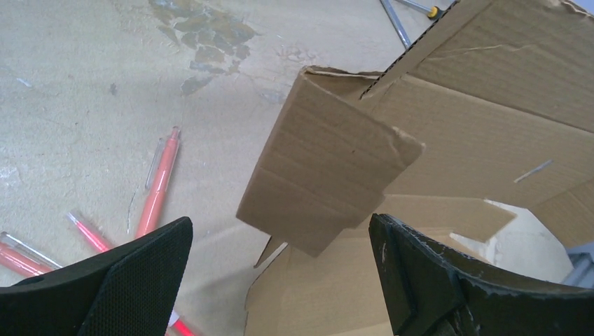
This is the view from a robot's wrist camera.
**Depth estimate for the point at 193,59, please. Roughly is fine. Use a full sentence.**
The point at 193,59 is at a depth of 28 cm.

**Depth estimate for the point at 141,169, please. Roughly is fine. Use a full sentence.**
The point at 141,169 is at a depth of 23 cm.

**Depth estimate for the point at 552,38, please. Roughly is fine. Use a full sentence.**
The point at 552,38 is at a depth of 12 cm.

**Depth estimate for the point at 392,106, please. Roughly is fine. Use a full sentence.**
The point at 392,106 is at a depth of 14 cm.

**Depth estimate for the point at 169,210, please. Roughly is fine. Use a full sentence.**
The point at 169,210 is at a depth of 23 cm.

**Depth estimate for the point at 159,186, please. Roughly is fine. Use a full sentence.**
The point at 159,186 is at a depth of 23 cm.

